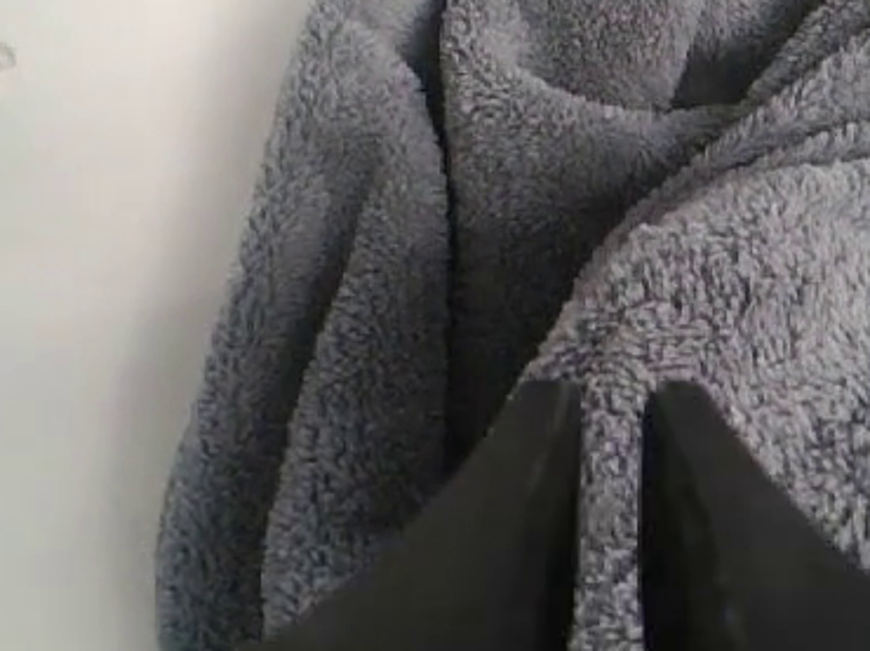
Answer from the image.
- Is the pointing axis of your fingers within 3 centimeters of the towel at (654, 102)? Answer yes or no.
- yes
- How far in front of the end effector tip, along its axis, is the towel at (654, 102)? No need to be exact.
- The towel at (654, 102) is 0.17 meters ahead.
